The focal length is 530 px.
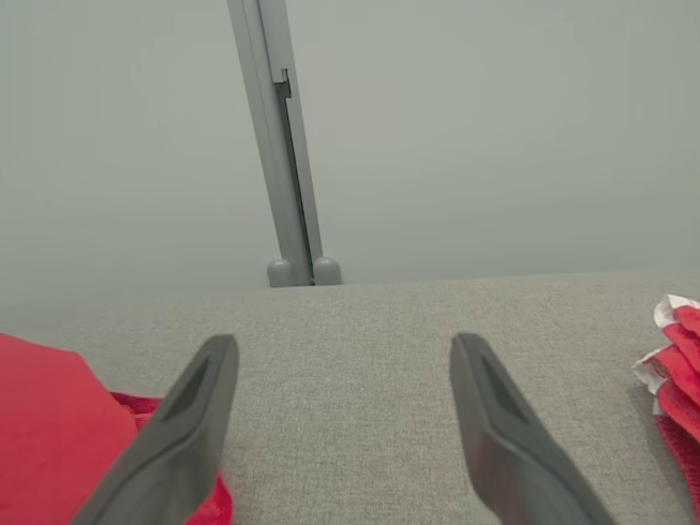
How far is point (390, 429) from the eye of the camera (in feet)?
0.940

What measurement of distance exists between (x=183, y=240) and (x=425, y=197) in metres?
0.366

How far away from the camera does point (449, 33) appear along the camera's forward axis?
0.635 metres

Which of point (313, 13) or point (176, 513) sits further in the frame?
point (313, 13)

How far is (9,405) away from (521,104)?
2.030 feet

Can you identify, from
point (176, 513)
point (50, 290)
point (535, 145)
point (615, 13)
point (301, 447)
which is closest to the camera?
point (176, 513)

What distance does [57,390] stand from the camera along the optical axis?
26.0 cm

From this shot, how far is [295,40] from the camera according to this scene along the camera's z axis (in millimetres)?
656

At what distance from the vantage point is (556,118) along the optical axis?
66.7 cm

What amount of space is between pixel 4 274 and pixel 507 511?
990mm

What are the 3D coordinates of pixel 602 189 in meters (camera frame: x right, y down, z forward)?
(0.326, -0.094, 0.702)

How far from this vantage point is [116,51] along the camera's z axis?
26.82 inches

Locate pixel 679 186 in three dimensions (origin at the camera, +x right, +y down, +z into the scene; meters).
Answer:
(0.418, -0.096, 0.689)

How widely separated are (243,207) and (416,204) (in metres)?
0.247

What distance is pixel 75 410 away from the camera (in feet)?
0.813

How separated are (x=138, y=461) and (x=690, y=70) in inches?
29.08

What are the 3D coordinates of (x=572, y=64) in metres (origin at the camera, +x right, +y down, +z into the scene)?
(0.257, -0.229, 0.636)

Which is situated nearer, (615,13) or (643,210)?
(615,13)

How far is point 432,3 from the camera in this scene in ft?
2.042

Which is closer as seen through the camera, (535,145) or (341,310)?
(341,310)

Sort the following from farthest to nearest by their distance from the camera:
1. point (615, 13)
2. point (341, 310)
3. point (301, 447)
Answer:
point (615, 13), point (341, 310), point (301, 447)

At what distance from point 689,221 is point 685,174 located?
0.226 ft

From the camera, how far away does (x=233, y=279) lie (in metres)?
0.821
